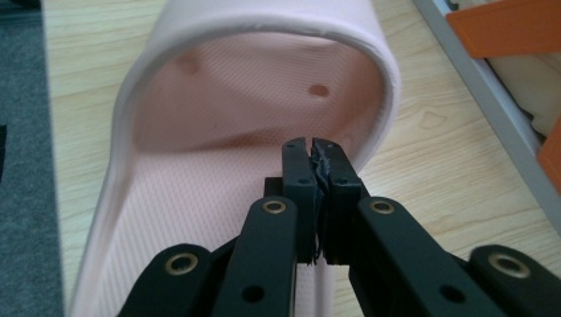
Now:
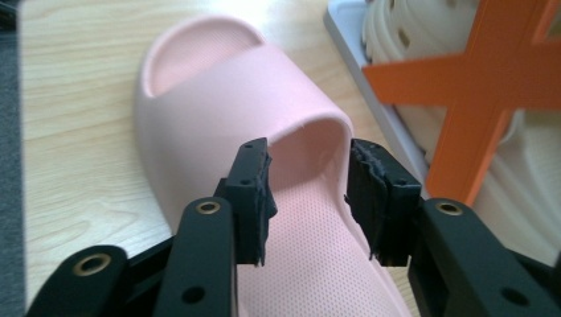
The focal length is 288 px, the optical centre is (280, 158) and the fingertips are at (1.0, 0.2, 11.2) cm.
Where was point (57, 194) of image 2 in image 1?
[93, 163]
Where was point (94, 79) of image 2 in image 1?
[131, 27]
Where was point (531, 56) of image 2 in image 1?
out of view
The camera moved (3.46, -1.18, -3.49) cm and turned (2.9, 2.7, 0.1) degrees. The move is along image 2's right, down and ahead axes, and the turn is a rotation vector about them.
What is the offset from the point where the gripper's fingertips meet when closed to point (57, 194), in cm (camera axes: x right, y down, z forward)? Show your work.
In image 1: (93, 163)
Lens distortion: small
Without the rotation = (93, 163) rotated by (-2.9, -2.7, -0.1) degrees = (73, 178)
Parallax in x = 73 - 57 = 16 px
Pixels from centre = 73 - 280 = -207 px
Depth = (focal length * move right - pixels from centre * move ahead) / parallax = (288 * 3.46 - (-207) * (-3.49)) / 16 = (996.48 - 722.43) / 16 = 274.05 / 16 = 17.1 cm
Right of the camera ≈ -13.4 cm
Down from the camera ≈ 2.2 cm
From the fingertips = (right, down, depth) - fingertips = (-13.4, 2.2, 17.1) - (1.0, 0.2, 11.2) = (-14.4, 2.0, 5.9) cm
Between the fingers? no
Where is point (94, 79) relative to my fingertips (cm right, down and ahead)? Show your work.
In image 1: (131, 27)
Lens distortion: small
Without the rotation = (131, 27) rotated by (-2.9, -2.7, -0.1) degrees = (117, 41)
Parallax in y = 41 - 79 = -38 px
Pixels from centre = 41 - 158 = -117 px
Depth = (focal length * move down - pixels from centre * move ahead) / parallax = (288 * (-1.18) - (-117) * (-3.49)) / (-38) = (-339.84 - 408.33) / (-38) = -748.17 / (-38) = 19.7 cm
Right of the camera ≈ -12.9 cm
Down from the camera ≈ -5.5 cm
From the fingertips = (right, down, depth) - fingertips = (-12.9, -5.5, 19.7) - (1.0, 0.2, 11.2) = (-13.9, -5.7, 8.5) cm
Between the fingers? no
